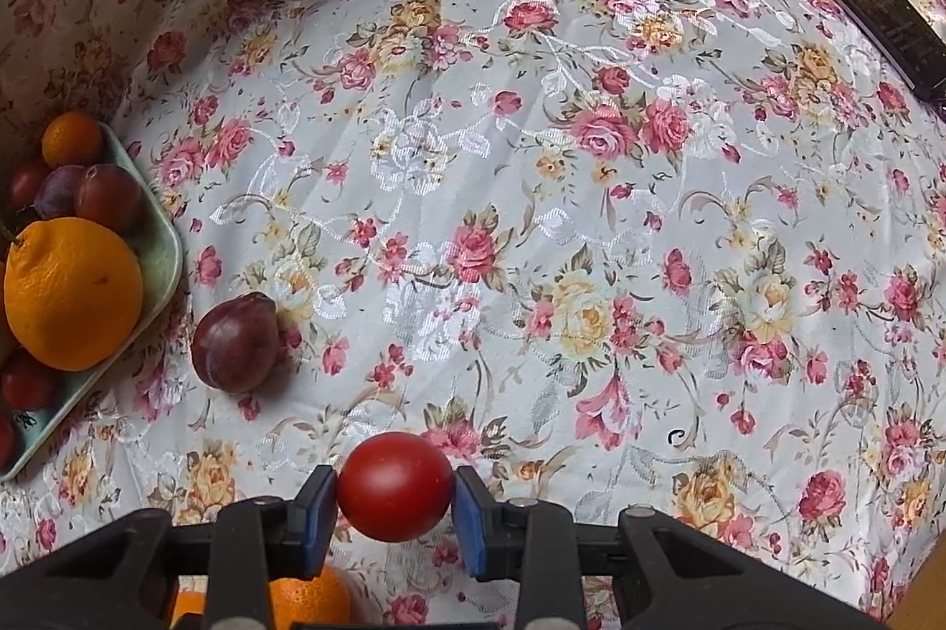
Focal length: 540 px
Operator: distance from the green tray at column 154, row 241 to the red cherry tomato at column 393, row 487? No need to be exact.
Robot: around 7 inches
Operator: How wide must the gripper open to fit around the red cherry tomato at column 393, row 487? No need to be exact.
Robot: around 1 inch
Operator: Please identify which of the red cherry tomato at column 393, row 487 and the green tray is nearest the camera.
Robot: the red cherry tomato
